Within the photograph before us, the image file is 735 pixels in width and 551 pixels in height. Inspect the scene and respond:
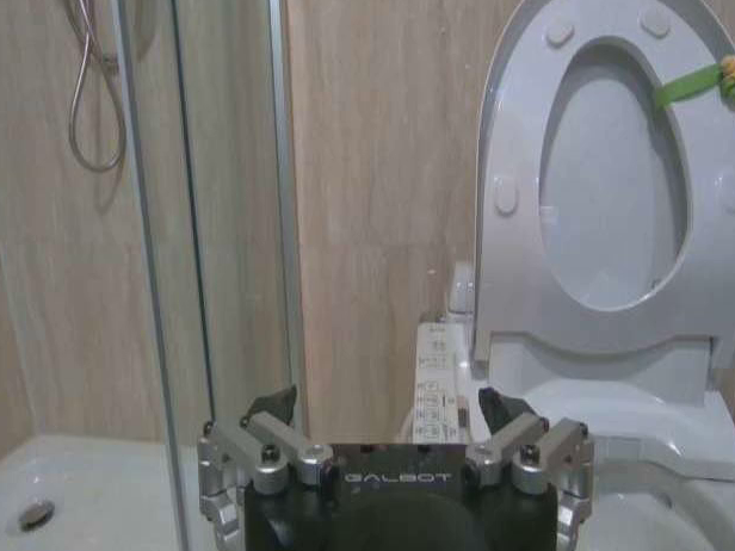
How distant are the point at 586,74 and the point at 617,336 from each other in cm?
31.6

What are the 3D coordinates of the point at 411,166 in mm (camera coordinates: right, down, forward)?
(105, -203, 955)

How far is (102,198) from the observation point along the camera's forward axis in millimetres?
1057

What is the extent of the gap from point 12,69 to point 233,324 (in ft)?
2.860

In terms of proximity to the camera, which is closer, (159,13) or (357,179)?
(159,13)

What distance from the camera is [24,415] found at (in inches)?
47.46

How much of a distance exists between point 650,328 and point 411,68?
641 millimetres

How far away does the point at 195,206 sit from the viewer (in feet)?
2.106

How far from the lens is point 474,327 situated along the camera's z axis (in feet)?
2.117

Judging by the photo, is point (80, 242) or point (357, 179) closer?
point (357, 179)

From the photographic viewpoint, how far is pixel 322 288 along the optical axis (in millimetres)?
1044

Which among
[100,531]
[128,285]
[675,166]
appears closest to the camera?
[675,166]

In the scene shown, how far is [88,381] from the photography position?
1160 mm

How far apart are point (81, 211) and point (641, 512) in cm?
138.1

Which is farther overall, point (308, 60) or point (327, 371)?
point (327, 371)

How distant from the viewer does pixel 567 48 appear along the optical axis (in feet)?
1.947

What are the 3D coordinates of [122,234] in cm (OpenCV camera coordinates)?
(-66.8, -8.4, 105.9)

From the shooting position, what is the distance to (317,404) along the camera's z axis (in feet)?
3.544

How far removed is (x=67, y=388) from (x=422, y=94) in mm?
1223

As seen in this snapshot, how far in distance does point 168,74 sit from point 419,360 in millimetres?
554

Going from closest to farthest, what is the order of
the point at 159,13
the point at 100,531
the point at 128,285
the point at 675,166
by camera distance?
the point at 675,166, the point at 159,13, the point at 100,531, the point at 128,285

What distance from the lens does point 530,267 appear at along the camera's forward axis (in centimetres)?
58.7

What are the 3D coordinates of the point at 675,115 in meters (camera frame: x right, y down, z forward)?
(0.447, -0.175, 0.554)
